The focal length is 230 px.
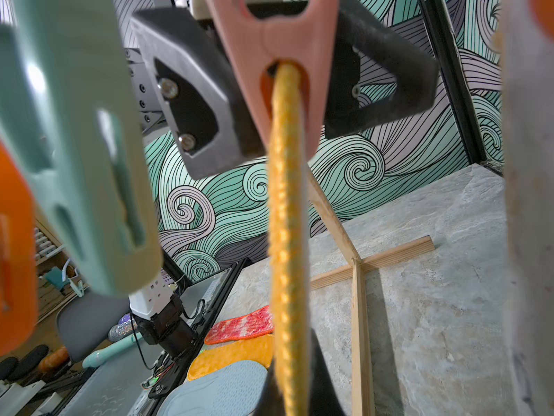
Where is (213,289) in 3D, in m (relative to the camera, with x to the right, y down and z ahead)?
(-0.205, 0.250, 0.789)

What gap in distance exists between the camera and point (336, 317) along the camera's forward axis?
388 mm

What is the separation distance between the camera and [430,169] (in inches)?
22.78

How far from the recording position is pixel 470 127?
0.499 metres

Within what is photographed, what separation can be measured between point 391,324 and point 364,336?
41mm

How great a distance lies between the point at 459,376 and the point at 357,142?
0.492m

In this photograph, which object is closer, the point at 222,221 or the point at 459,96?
the point at 459,96

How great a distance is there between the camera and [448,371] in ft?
0.774

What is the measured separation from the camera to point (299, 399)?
60 millimetres

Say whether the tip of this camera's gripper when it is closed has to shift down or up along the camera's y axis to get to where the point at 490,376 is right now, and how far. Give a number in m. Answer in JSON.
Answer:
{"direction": "down", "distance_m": 0.104}

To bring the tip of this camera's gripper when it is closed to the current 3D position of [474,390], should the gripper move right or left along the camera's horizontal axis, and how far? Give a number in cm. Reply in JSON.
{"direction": "right", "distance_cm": 18.3}

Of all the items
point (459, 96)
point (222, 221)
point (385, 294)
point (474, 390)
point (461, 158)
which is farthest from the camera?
point (222, 221)

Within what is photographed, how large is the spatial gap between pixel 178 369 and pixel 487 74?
2.962 feet

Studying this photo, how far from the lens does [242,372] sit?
430 millimetres

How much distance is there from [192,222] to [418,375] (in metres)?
0.760

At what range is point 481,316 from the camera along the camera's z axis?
252 millimetres

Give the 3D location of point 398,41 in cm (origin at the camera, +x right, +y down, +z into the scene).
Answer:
(4.6, -5.8, 8.3)

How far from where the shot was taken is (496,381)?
20.5 cm

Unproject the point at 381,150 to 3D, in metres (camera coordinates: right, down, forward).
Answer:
(0.277, -0.141, 0.590)

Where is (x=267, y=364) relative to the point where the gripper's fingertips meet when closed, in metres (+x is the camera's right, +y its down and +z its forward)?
(-0.023, 0.199, 0.307)

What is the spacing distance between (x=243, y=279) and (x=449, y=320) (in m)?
0.572

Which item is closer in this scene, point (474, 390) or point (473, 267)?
point (474, 390)

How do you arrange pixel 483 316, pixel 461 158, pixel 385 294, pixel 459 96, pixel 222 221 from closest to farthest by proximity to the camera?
1. pixel 483 316
2. pixel 385 294
3. pixel 459 96
4. pixel 461 158
5. pixel 222 221

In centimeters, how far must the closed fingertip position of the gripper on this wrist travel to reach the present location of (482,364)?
25.6

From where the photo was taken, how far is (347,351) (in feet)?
1.077

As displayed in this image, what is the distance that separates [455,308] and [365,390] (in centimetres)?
14.8

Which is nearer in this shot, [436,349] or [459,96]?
[436,349]
